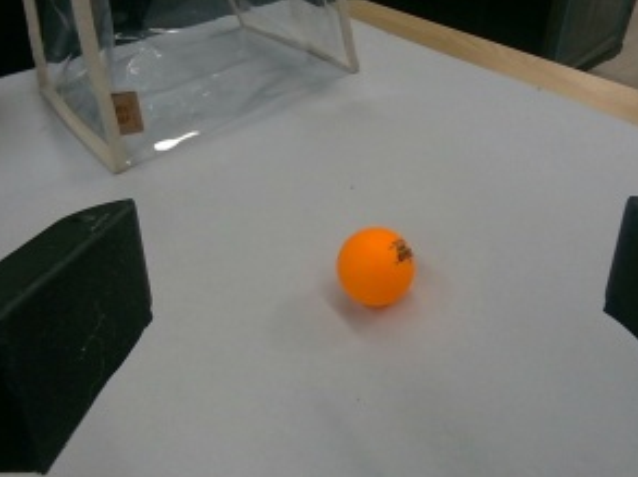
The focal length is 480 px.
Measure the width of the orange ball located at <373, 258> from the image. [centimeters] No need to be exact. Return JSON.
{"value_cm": 4}
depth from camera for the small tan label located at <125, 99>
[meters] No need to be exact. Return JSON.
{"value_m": 0.34}
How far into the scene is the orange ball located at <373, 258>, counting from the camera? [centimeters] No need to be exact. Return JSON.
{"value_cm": 23}
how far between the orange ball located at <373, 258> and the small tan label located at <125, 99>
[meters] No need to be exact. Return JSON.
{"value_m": 0.23}
